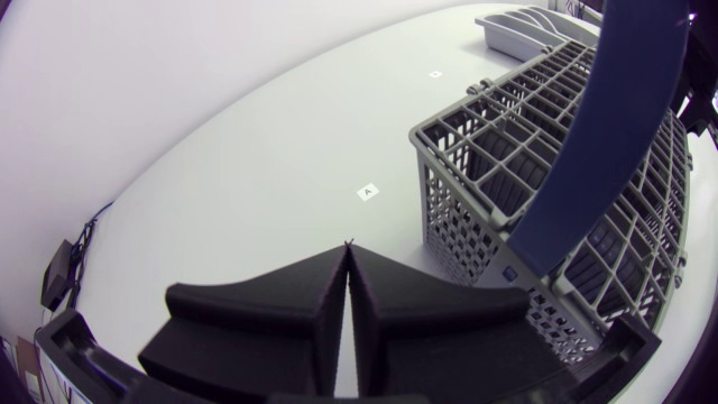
**Question:** Which of pixel (276, 233) and pixel (448, 271) is the camera farther from? Return JSON.
**Answer:** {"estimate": "pixel (276, 233)"}

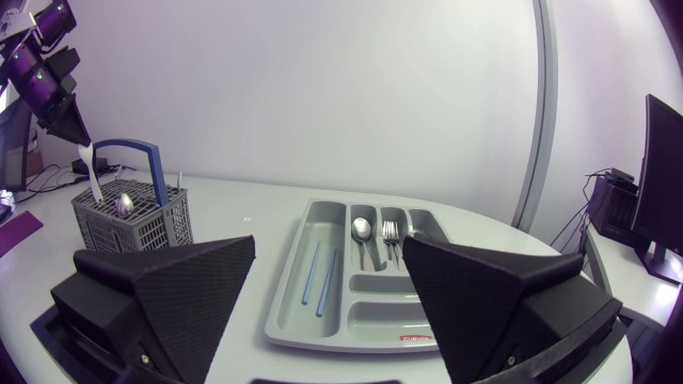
**Question:** Which of pixel (301, 296) and pixel (223, 284) is the camera farther from? Return JSON.
**Answer:** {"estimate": "pixel (301, 296)"}

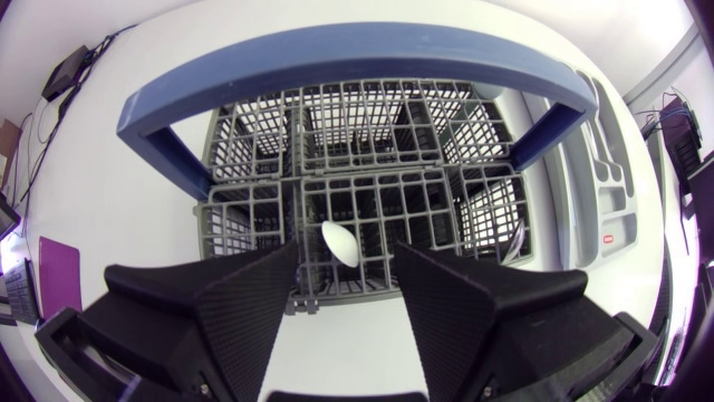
**Question:** Which of pixel (446, 240) and pixel (541, 264) is the camera farther from? Return JSON.
**Answer:** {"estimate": "pixel (541, 264)"}

